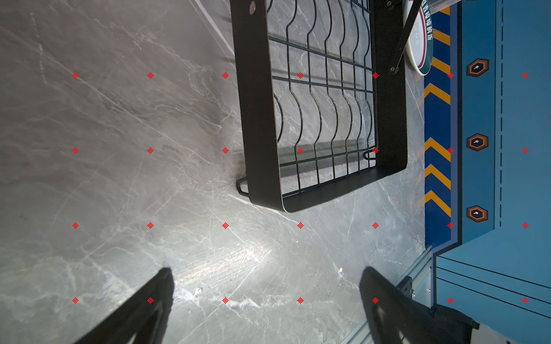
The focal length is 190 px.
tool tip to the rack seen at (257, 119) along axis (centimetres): 9.7
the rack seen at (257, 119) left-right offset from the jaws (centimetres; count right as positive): -1.0
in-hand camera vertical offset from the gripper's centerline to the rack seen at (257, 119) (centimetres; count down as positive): -5.1
